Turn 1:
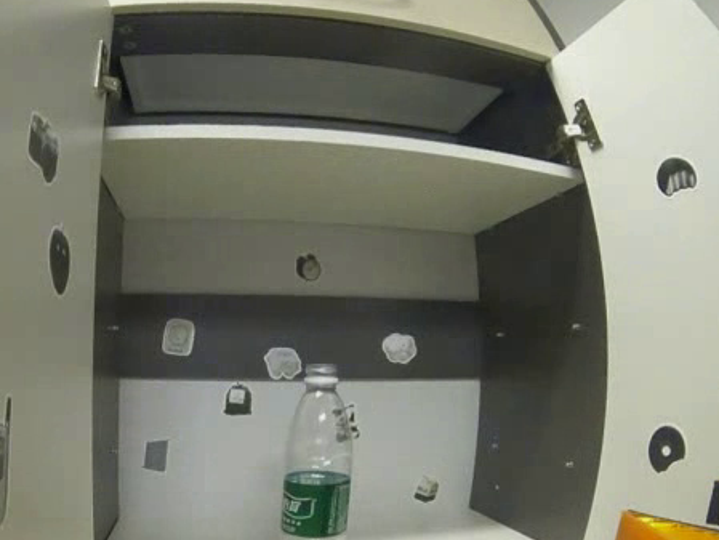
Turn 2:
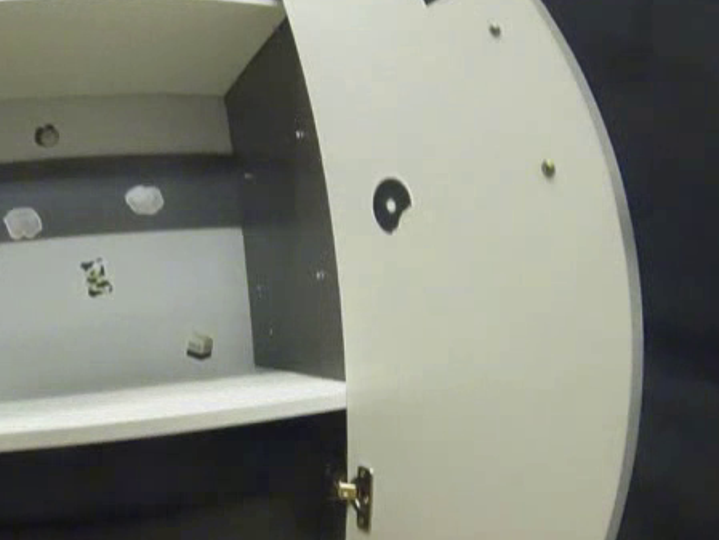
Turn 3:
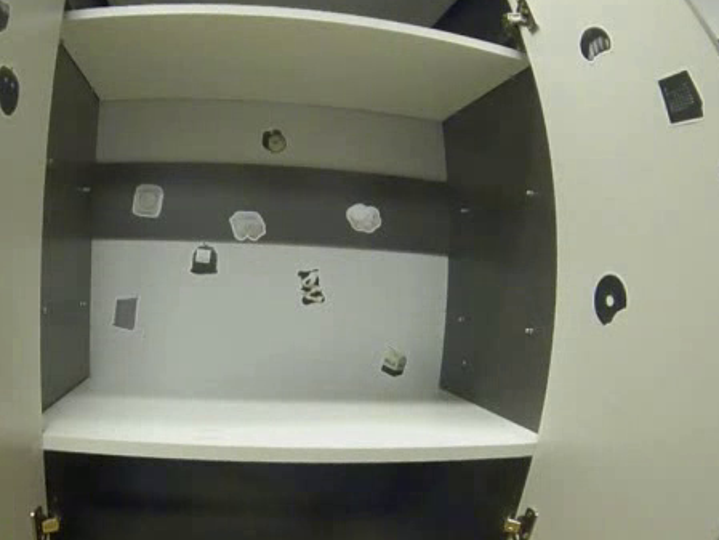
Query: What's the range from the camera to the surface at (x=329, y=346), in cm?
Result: 67.5 cm.
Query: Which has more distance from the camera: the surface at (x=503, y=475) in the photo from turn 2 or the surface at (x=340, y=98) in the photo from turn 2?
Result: The surface at (x=340, y=98) in the photo from turn 2.
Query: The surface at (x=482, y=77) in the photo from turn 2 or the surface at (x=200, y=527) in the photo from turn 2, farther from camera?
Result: The surface at (x=200, y=527) in the photo from turn 2.
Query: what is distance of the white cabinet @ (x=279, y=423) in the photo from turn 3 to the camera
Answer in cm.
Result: 46.2 cm.
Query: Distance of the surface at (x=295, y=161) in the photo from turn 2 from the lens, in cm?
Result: 51.9 cm.
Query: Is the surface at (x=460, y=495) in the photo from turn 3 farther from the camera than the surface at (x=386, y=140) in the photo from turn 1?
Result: Yes.
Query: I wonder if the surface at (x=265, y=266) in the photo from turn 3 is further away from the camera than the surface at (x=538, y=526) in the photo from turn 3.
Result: Yes.
